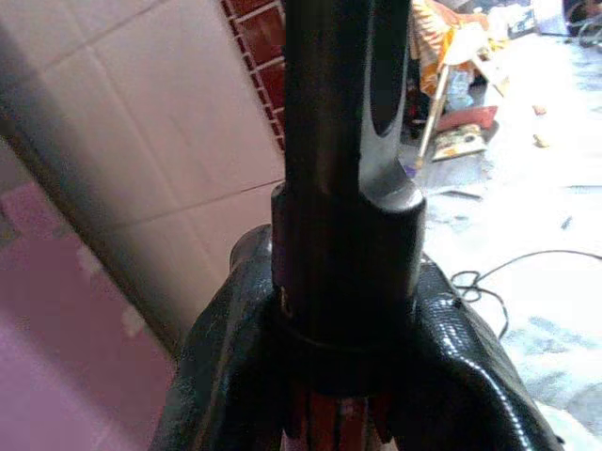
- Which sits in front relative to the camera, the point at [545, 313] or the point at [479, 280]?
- The point at [545, 313]
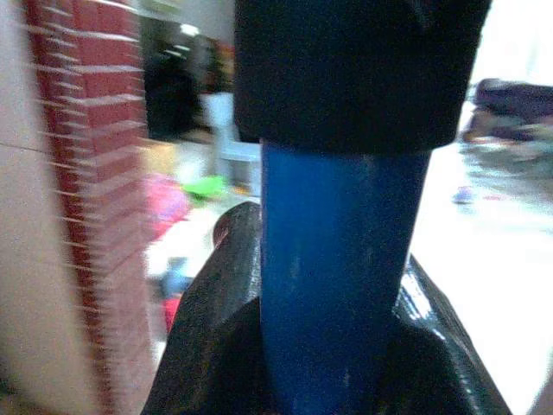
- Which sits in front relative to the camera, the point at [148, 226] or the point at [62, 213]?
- The point at [62, 213]
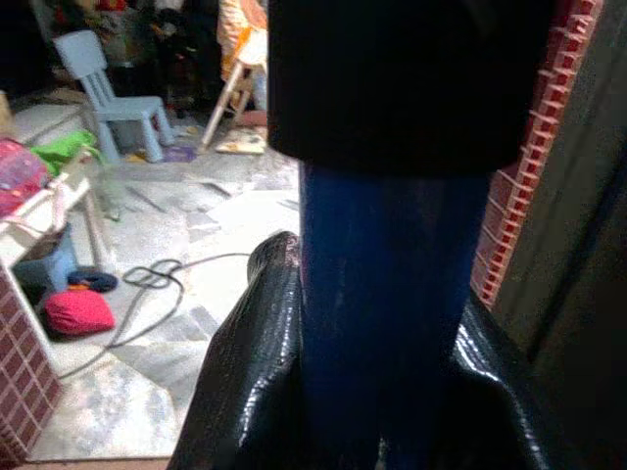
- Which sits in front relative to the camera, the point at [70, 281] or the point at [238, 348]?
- The point at [238, 348]
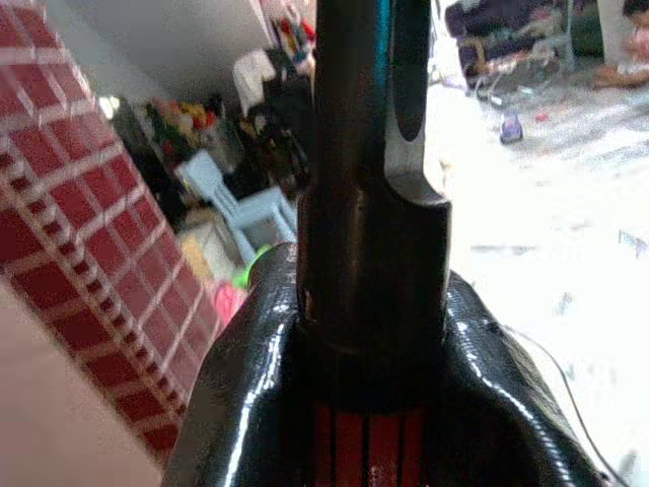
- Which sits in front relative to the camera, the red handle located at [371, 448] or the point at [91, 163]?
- The red handle located at [371, 448]
